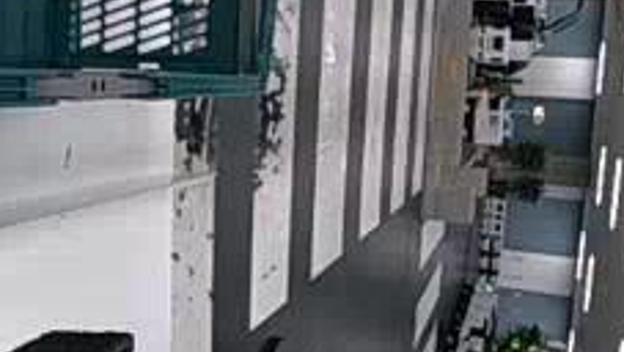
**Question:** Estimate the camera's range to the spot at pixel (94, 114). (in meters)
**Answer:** 0.495 meters.

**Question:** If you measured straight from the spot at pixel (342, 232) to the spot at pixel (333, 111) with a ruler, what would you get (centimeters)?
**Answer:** 81.7 centimeters.

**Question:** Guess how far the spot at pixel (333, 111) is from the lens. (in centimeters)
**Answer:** 334.1 centimeters.

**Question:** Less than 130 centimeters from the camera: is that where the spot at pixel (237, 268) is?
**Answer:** No.

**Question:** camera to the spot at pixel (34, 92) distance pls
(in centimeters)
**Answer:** 22.1 centimeters.

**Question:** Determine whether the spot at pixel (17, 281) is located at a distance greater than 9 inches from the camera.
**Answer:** Yes.

